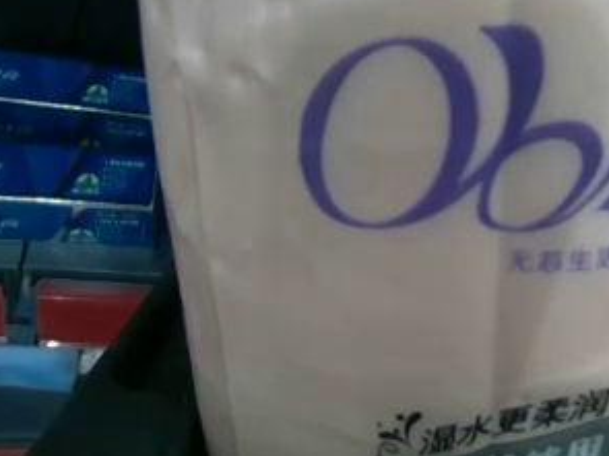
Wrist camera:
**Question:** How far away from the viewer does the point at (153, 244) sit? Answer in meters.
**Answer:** 0.387 meters

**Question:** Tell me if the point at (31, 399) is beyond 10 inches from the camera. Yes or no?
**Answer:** Yes

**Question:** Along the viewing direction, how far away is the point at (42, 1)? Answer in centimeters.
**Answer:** 48.4 centimeters

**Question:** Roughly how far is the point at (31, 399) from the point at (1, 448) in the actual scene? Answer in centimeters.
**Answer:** 5.3 centimeters

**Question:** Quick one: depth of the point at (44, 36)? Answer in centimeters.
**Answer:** 47.5 centimeters

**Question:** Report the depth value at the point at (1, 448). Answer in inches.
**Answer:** 29.2 inches

